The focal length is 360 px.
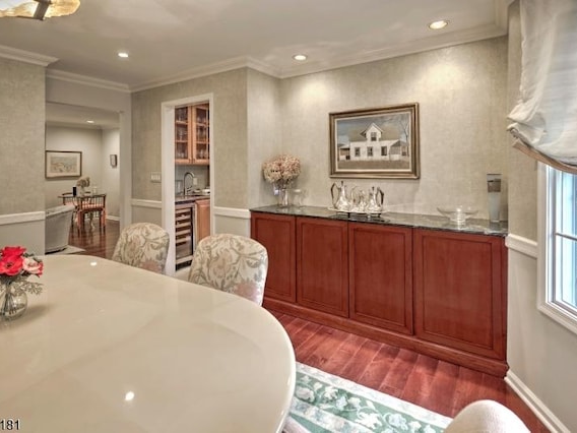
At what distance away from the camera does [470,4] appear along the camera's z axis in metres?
2.41

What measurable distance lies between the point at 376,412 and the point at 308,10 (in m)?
2.64

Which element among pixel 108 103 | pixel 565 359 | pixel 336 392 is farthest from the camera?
pixel 108 103

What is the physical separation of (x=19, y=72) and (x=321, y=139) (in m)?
2.98

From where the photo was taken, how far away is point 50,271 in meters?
2.02

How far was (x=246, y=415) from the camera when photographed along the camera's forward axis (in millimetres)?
791

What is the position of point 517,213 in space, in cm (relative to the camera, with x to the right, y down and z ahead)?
(141, -2, 218)

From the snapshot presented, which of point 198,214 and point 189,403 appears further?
point 198,214

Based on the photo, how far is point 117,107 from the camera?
464cm

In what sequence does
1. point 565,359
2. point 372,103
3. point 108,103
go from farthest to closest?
point 108,103 > point 372,103 > point 565,359

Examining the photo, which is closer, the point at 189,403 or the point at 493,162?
the point at 189,403

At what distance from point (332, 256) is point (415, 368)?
3.60 feet

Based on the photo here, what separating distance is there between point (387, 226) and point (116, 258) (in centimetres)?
201

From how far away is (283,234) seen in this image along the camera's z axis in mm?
3483

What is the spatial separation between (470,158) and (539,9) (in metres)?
1.35

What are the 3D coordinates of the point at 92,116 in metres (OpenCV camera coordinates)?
(-4.12, -2.11, 7.54)

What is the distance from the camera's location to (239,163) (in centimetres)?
370

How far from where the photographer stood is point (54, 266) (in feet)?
7.01

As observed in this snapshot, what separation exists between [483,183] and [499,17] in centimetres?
121

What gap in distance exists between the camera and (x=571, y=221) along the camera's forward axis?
181cm

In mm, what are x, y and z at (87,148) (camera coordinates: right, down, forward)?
(-5399, -1820, 9633)

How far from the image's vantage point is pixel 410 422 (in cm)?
195

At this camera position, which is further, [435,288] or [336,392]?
[435,288]
